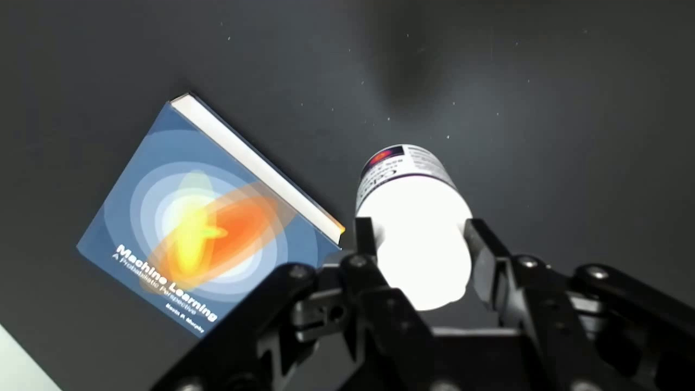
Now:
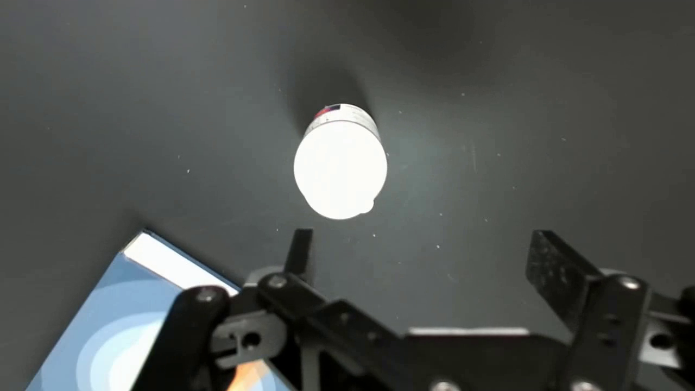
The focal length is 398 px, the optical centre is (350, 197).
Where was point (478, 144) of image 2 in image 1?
[496, 31]
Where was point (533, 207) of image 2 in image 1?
[545, 104]
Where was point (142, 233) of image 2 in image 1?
[188, 95]
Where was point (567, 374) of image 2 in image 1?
on the gripper
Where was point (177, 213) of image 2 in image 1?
[219, 79]
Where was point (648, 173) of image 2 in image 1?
[671, 77]
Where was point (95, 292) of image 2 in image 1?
[149, 135]
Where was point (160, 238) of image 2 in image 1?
[205, 104]
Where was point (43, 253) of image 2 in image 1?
[113, 105]
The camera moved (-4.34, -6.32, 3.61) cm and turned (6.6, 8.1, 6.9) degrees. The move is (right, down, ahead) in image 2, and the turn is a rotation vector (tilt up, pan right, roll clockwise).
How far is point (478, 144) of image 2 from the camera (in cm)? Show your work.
In image 1: (496, 31)
Lens distortion: small
Without the rotation = (496, 31) rotated by (-6.6, -8.1, -6.9) degrees = (414, 76)
Shift in y = 76 − 144 = -68 px
Pixels from centre = 76 − 197 = -121 px
Depth = (focal length × move down − pixels from centre × move ahead) / shift = (398 × (-6.32) − (-121) × 3.61) / (-68) = (-2515.36 − (-436.81)) / (-68) = -2078.55 / (-68) = 30.6 cm
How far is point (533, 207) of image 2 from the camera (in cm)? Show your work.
In image 1: (545, 104)
Lens distortion: small
Without the rotation = (545, 104) rotated by (-6.6, -8.1, -6.9) degrees = (467, 137)
Shift in y = 137 − 207 = -70 px
Pixels from centre = 137 − 197 = -60 px
Depth = (focal length × move down − pixels from centre × move ahead) / shift = (398 × (-6.32) − (-60) × 3.61) / (-70) = (-2515.36 − (-216.6)) / (-70) = -2298.76 / (-70) = 32.8 cm
